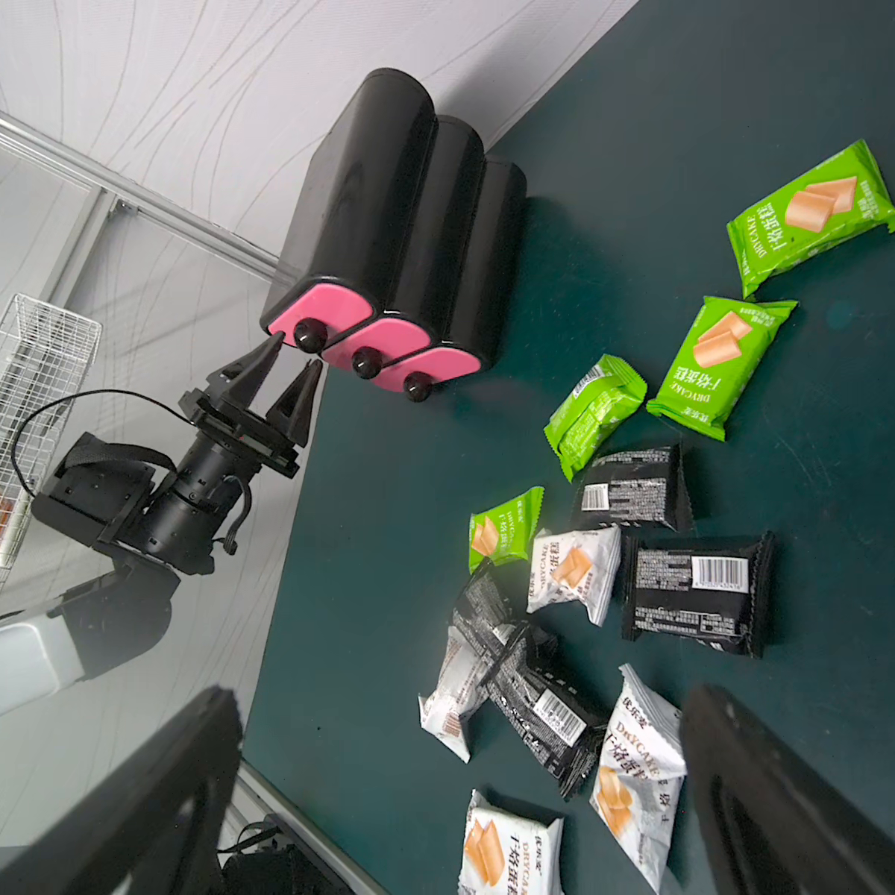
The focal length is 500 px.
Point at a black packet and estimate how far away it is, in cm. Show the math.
Position in the image: (696, 588)
Endpoints: (619, 586), (770, 595)
Span in pixels = sqrt((770 - 619)^2 + (595 - 586)^2) = 151 px
Actual span ≈ 7.8 cm
Distance = focal length * actual span / span in pixels = 500 * 7.8 / 151 = 25.8 cm
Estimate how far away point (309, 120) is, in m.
0.688
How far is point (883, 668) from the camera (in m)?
0.203
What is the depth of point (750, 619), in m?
0.236
